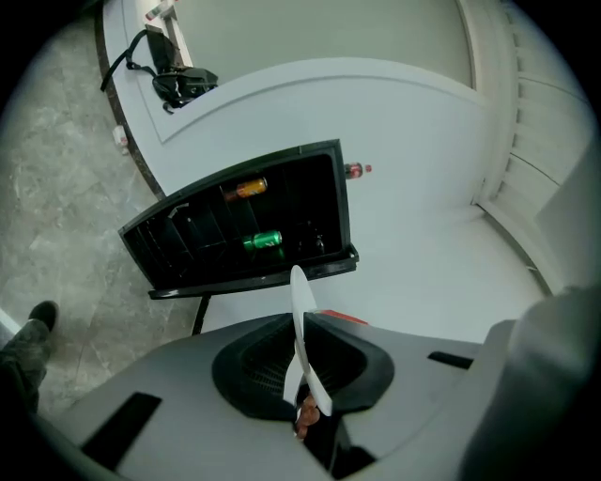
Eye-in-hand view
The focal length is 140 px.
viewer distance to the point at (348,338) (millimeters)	62
